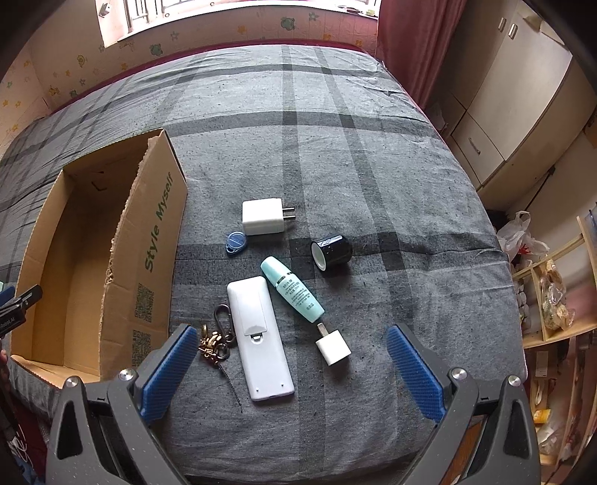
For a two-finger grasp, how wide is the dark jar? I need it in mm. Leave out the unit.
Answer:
31
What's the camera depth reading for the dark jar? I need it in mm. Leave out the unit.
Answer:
249
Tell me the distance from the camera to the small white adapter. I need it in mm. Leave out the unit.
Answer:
217
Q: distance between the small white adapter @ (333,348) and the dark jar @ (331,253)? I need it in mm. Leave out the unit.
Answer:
101
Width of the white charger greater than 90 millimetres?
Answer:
No
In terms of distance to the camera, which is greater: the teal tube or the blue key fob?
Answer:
blue key fob
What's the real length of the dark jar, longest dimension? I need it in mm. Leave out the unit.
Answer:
48
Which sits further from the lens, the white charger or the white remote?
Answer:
white charger
